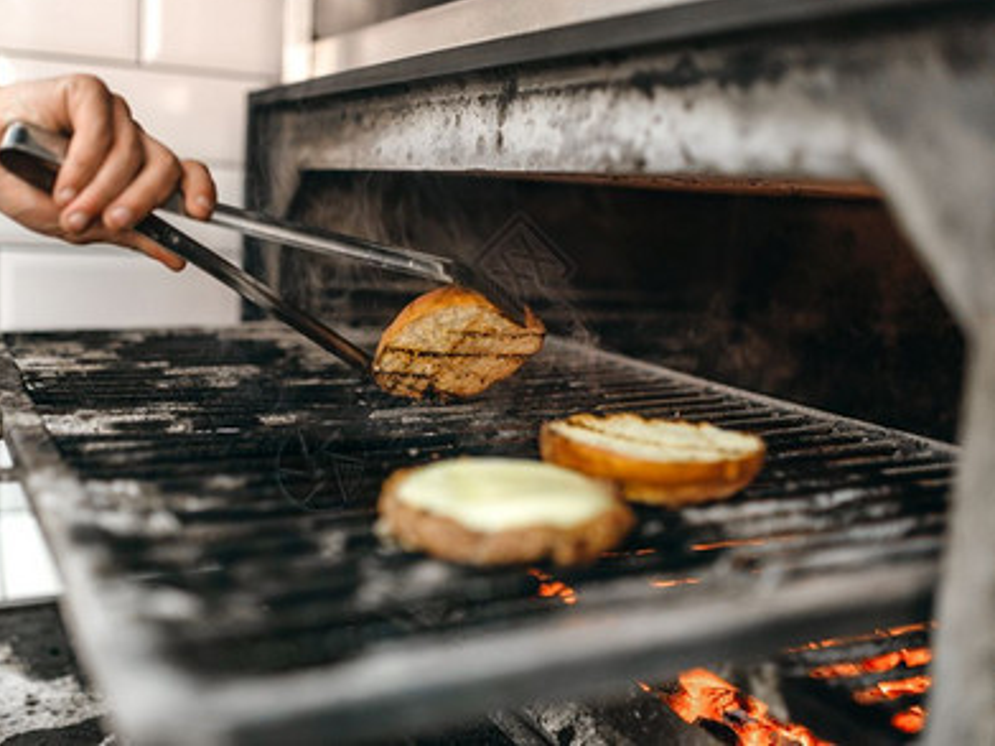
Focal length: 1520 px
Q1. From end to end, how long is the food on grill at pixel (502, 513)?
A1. 10.4 centimetres

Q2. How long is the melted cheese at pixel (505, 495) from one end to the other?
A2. 9.0 centimetres

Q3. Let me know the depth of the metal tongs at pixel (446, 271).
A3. 80.8 centimetres

